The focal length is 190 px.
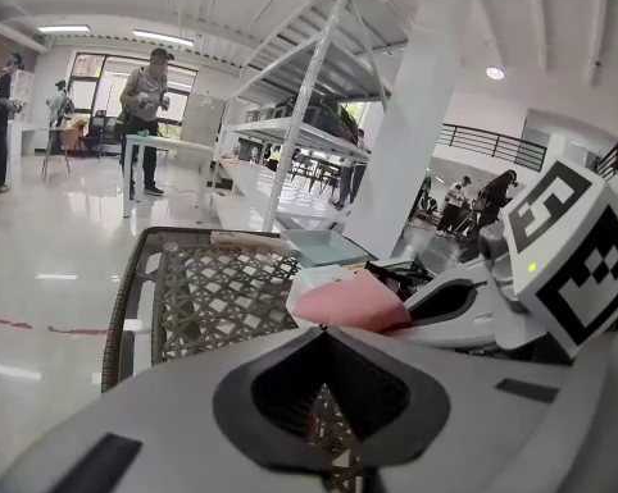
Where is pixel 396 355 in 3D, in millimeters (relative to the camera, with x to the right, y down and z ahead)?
(36, 46, 70)

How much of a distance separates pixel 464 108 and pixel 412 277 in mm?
7012

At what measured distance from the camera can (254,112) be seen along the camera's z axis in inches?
58.46

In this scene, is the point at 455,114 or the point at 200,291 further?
the point at 455,114

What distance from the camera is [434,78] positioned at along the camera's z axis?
0.599 meters

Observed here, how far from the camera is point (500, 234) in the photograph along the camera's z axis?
0.100 metres

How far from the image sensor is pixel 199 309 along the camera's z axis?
0.256 metres

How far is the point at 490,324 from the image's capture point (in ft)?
0.281

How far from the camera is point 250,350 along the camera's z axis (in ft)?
0.258

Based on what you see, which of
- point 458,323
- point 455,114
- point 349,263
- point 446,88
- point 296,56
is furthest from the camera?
point 455,114

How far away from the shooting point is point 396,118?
2.518 ft

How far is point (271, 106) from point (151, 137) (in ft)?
3.814

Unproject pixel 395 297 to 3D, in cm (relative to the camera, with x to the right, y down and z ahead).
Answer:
(7.4, 4.5, 15.4)

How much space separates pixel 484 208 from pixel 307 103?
293.4cm

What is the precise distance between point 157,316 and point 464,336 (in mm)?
319

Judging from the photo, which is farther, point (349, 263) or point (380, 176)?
point (380, 176)

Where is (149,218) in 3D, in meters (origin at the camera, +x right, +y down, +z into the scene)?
(-1.610, -0.254, 1.630)

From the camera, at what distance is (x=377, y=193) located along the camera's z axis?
2.925 feet

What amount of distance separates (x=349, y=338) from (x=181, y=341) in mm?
217

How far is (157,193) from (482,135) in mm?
7644

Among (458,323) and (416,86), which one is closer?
(458,323)

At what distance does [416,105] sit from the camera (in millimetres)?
680

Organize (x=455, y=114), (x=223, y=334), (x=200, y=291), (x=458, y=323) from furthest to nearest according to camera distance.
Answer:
1. (x=455, y=114)
2. (x=200, y=291)
3. (x=223, y=334)
4. (x=458, y=323)
